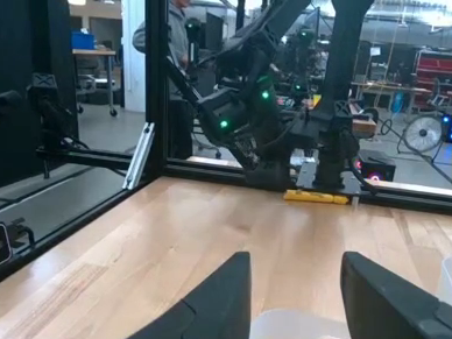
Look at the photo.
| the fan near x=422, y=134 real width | 0.35 m |
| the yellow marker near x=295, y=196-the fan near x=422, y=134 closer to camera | the yellow marker |
